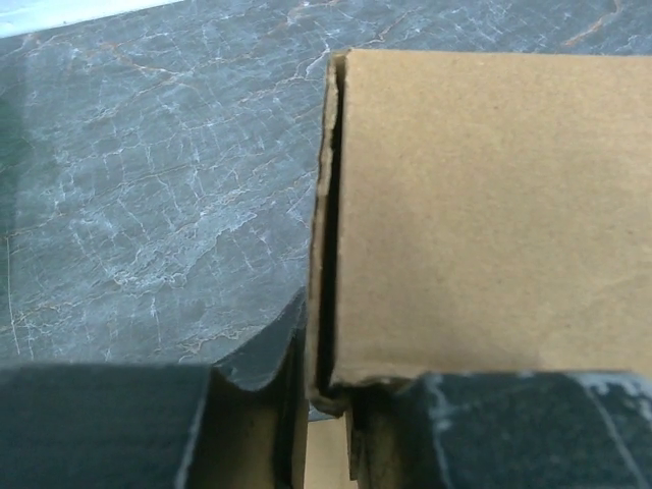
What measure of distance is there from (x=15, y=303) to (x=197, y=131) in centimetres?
16.3

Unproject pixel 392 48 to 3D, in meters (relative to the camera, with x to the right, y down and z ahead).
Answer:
(0.052, -0.170, 0.344)

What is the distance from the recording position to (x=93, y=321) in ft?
0.78

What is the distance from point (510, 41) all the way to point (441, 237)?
0.34m

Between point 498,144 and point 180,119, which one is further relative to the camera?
point 180,119

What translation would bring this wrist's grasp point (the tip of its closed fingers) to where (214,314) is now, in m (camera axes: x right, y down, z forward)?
(-0.068, 0.022, 0.089)

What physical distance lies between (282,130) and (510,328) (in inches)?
10.08

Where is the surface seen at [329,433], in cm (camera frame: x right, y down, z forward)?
(-0.1, 9.8, 20.8)

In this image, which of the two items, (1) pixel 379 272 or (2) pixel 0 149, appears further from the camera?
(2) pixel 0 149

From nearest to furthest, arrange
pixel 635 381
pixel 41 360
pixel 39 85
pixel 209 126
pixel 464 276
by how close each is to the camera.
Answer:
pixel 635 381
pixel 464 276
pixel 41 360
pixel 209 126
pixel 39 85

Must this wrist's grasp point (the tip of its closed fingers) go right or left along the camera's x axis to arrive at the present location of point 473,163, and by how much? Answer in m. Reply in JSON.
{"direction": "right", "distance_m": 0.034}

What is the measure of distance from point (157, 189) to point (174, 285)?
0.07 meters

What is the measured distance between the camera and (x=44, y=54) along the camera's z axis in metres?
0.34

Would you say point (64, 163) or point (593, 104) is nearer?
point (593, 104)

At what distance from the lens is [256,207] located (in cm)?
27.0

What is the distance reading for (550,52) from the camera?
33.1cm

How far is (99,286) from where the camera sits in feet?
0.81

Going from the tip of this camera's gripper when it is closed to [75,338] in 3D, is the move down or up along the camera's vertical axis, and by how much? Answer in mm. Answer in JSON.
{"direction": "down", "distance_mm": 36}

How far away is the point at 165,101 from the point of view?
314 millimetres

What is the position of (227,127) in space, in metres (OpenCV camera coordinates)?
(-0.079, -0.089, 0.301)

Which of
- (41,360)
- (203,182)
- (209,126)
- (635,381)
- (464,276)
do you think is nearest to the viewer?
(635,381)

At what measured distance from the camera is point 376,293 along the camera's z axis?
7.7 cm

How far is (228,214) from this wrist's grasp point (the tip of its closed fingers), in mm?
142

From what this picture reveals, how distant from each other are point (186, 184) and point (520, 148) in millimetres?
238

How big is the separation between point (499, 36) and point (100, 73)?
33.9 cm

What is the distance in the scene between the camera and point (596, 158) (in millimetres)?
89

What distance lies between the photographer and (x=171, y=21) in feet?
1.17
